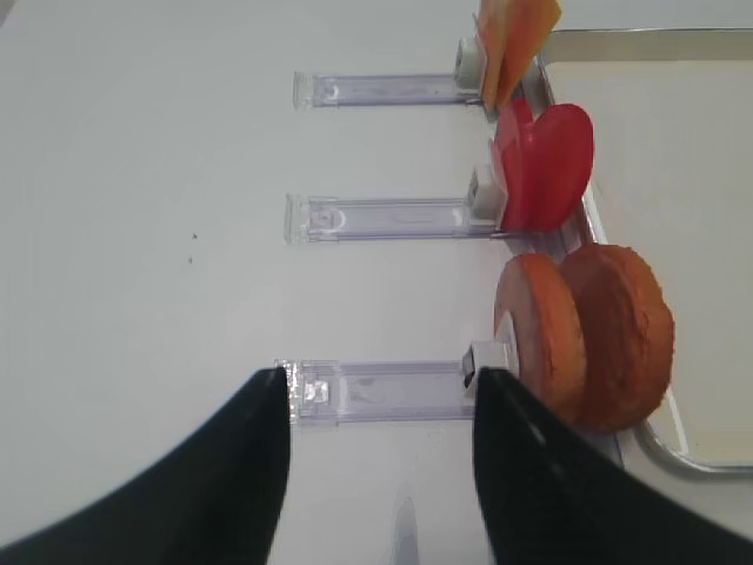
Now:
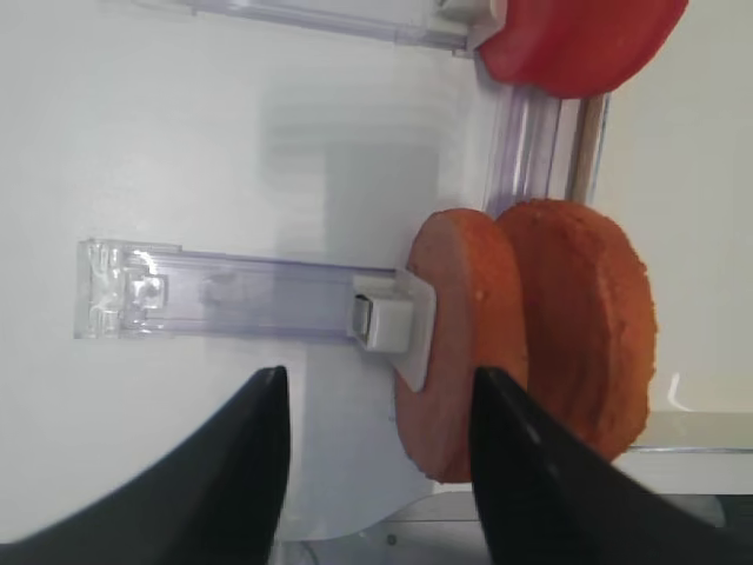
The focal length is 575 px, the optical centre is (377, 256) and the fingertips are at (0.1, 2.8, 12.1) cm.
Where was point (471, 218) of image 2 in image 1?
[530, 257]
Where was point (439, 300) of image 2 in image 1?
[515, 319]
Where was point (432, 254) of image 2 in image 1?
[507, 291]
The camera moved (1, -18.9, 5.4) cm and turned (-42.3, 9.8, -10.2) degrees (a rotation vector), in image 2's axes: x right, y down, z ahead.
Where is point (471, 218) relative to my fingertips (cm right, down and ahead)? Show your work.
Match in image 1: (530, 257)
Lens distortion: small
With the camera's turn undone = (530, 257) rotated by (42.3, -9.8, 10.2) degrees = (499, -221)
Disparity in y = -221 - 218 = -439 px
Pixels from centre = -221 - 256 = -477 px
Depth = (focal length · move down - pixels from centre · move ahead) / disparity = (575 · (-18.9) - (-477) · 5.4) / (-439) = (-10867.5 - (-2575.8)) / (-439) = -8291.7 / (-439) = 18.9 cm
Right of the camera = (x - centre x) · depth / focal length = (471 - 377) · 18.9 / 575 = 3.1 cm
Down from the camera = (y - centre y) · depth / focal length = (218 - 256) · 18.9 / 575 = -1.2 cm
From the fingertips = (right, down, depth) - fingertips = (3.1, -1.2, 18.9) - (0.1, 2.8, 12.1) = (3.0, -4.0, 6.8) cm
Would the fingertips close on that exact spot? no
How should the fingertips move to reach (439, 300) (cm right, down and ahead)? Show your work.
Match in image 1: (515, 319)
Lens distortion: small
With the camera's turn undone = (515, 319) rotated by (42.3, -9.8, 10.2) degrees = (456, -134)
Disparity in y = -134 - 300 = -434 px
Pixels from centre = -134 - 256 = -390 px
Depth = (focal length · move down - pixels from centre · move ahead) / disparity = (575 · (-18.9) - (-390) · 5.4) / (-434) = (-10867.5 - (-2106)) / (-434) = -8761.5 / (-434) = 20.2 cm
Right of the camera = (x - centre x) · depth / focal length = (439 - 377) · 20.2 / 575 = 2.2 cm
Down from the camera = (y - centre y) · depth / focal length = (300 - 256) · 20.2 / 575 = 1.5 cm
From the fingertips = (right, down, depth) - fingertips = (2.2, 1.5, 20.2) - (0.1, 2.8, 12.1) = (2.1, -1.3, 8.1) cm
Would the fingertips close on that exact spot? no
